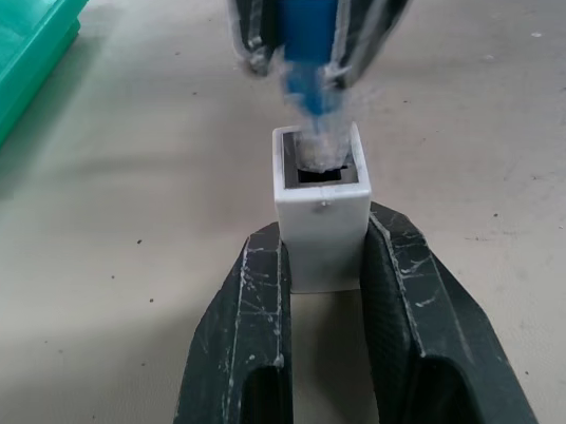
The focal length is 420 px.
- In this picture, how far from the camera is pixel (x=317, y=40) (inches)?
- It's about 2.4 inches away.
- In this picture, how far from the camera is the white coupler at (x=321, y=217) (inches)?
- It's about 3.1 inches away.
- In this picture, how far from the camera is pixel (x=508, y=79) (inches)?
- It's about 5.3 inches away.
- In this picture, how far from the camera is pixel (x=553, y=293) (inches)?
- It's about 3.5 inches away.
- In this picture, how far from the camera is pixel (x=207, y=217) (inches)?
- It's about 4.4 inches away.
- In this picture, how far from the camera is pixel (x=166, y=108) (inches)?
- It's about 5.8 inches away.
